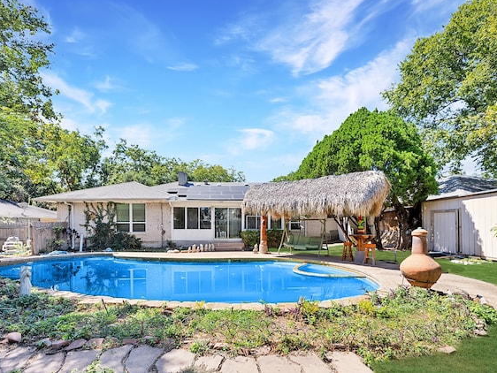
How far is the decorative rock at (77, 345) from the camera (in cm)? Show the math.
Edge pixels: (65, 348), (86, 341)
Real size ≈ 27.8 cm
Size in the image = sqrt((86 - 65)^2 + (348 - 341)^2) = 22 px
Focal length ≈ 300 px
Depth = focal length * real size / size in the image = 300 * 27.8 / 22 = 379.1 cm
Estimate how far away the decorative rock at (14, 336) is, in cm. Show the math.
Edge pixels: (5, 337), (22, 337)
Real size ≈ 21.2 cm
Size in the image = 22 - 5 = 17 px
Depth = focal length * real size / size in the image = 300 * 21.2 / 17 = 374.1 cm
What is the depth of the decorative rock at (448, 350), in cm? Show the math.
Edge pixels: (438, 348), (456, 351)
Real size ≈ 21.9 cm
Size in the image = sqrt((456 - 438)^2 + (351 - 348)^2) = 18 px
Depth = focal length * real size / size in the image = 300 * 21.9 / 18 = 365.0 cm
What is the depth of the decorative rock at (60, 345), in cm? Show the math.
Edge pixels: (50, 346), (69, 343)
Real size ≈ 22.7 cm
Size in the image = sqrt((69 - 50)^2 + (346 - 343)^2) = 19 px
Depth = focal length * real size / size in the image = 300 * 22.7 / 19 = 358.4 cm
